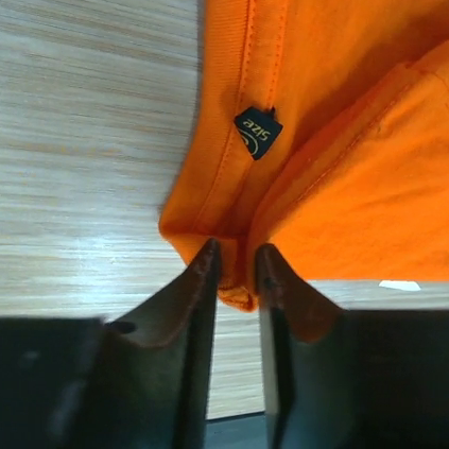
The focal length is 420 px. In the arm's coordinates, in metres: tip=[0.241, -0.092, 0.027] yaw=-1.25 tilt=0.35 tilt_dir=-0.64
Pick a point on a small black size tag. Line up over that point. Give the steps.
Small black size tag: pixel (257, 133)
Spot straight below the gripper: (233, 232)
Gap right in the image: about 0.010 m
Gap up in the image: about 0.040 m
Image right, in the arm's axes = (cos(yaw), sin(yaw)) = (cos(-1.25), sin(-1.25)) = (0.315, -0.949)
Image up, in the arm's axes = (-sin(yaw), cos(yaw)) = (0.949, 0.315)
Move = gap right * image right + gap up * image up = 0.010 * (0.315, -0.949) + 0.040 * (0.949, 0.315) = (0.041, 0.003) m
Goal = tip + move = (0.241, -0.092) + (0.041, 0.003) = (0.282, -0.089) m
Distance to move = sqrt(0.041^2 + 0.003^2) = 0.041 m
Lined up before moving (within 0.02 m)? 0.041 >= 0.02, so no
